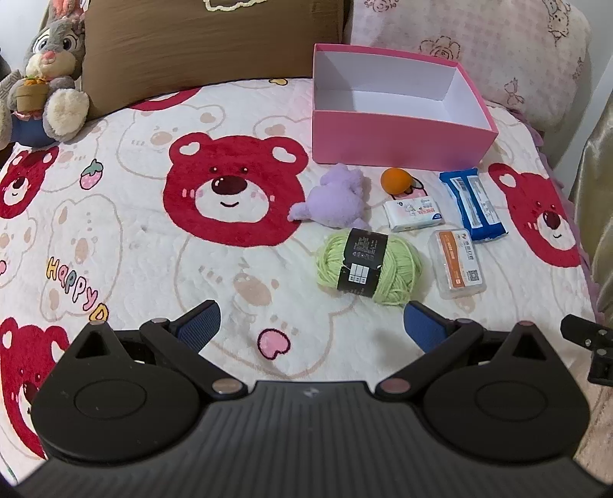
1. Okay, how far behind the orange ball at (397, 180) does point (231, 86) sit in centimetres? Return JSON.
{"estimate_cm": 12.9}
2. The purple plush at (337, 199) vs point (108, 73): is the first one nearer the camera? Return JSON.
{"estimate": true}
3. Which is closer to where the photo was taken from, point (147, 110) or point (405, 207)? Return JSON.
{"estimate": "point (405, 207)"}
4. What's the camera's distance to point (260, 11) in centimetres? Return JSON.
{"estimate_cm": 40.8}
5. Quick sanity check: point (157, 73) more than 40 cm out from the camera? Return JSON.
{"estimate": true}
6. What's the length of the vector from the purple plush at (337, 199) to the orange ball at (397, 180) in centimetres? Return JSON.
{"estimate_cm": 10.1}
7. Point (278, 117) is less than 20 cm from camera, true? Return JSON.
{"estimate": false}
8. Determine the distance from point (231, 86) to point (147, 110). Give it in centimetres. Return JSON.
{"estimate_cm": 19.3}
